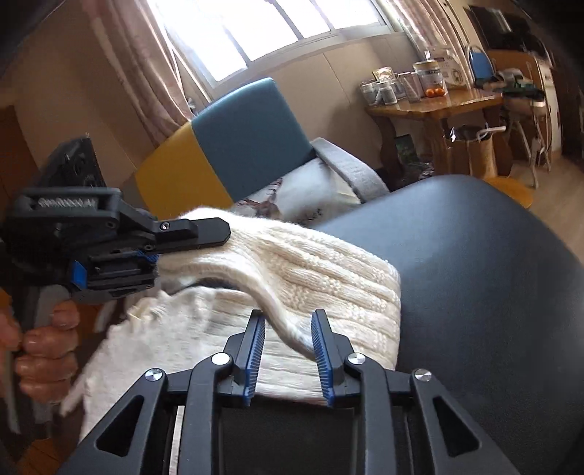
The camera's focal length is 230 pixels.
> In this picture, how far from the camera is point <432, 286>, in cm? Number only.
19.5
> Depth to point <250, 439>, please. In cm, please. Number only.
16.3
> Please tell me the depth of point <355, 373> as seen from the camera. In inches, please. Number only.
2.9
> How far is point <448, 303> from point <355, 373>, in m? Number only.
0.163
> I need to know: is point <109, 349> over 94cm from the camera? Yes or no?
No.
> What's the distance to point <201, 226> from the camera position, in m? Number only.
0.115
